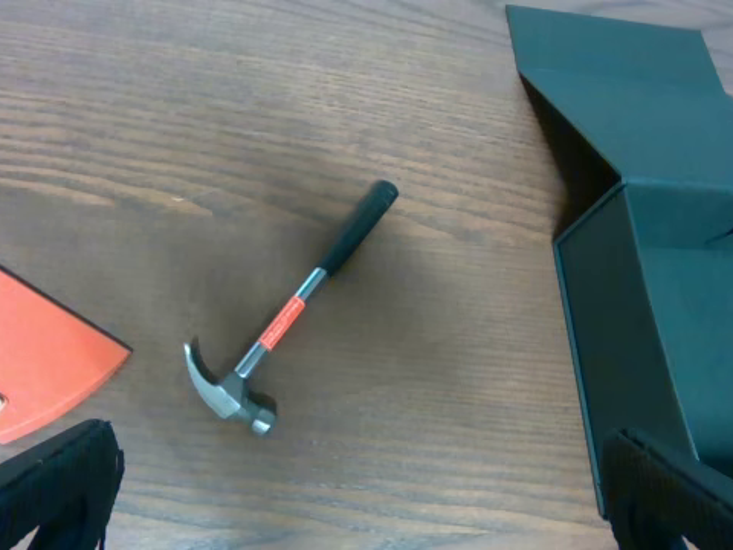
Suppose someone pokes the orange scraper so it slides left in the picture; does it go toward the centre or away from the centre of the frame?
Away from the centre.
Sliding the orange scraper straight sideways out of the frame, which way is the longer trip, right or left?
Right.
